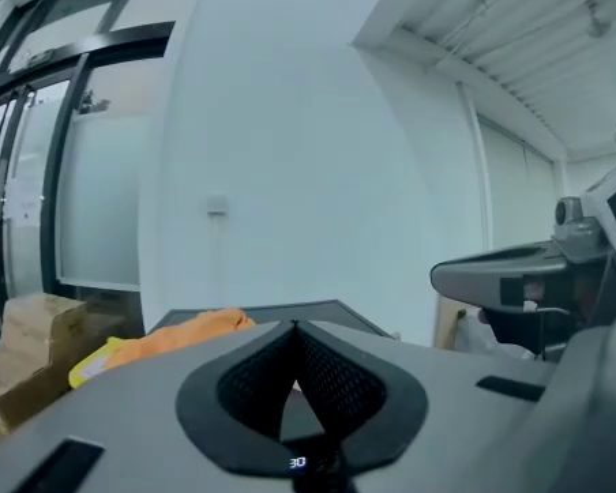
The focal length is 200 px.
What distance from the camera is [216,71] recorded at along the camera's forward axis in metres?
0.800

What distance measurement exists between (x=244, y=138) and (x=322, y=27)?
101.0 cm

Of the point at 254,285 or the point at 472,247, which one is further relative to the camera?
the point at 472,247

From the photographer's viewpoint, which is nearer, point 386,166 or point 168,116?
point 168,116

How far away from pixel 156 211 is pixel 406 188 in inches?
53.79

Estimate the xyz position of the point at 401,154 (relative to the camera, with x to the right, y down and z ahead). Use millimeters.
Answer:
(585, -552, 1139)

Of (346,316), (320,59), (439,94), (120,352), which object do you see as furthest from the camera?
(439,94)

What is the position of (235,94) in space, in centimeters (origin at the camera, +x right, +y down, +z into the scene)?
(-37.0, -77.7, 84.6)

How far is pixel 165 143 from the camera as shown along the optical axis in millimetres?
782

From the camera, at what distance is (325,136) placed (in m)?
0.998

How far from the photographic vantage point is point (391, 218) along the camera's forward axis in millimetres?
1145

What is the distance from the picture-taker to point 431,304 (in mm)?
1293

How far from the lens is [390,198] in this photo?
113.4 centimetres

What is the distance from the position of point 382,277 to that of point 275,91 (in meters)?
1.184

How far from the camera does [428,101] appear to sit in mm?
1195

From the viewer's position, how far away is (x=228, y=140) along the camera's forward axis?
86.8 cm

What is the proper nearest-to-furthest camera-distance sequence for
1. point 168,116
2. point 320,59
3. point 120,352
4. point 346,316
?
point 120,352
point 346,316
point 168,116
point 320,59

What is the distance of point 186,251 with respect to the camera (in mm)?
864

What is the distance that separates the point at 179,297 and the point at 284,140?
0.925 metres

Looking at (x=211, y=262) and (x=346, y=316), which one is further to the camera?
(x=211, y=262)

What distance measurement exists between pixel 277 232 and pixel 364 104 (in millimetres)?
929

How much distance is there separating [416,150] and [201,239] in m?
1.370

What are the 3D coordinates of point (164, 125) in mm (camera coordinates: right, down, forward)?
(-698, -572, 757)
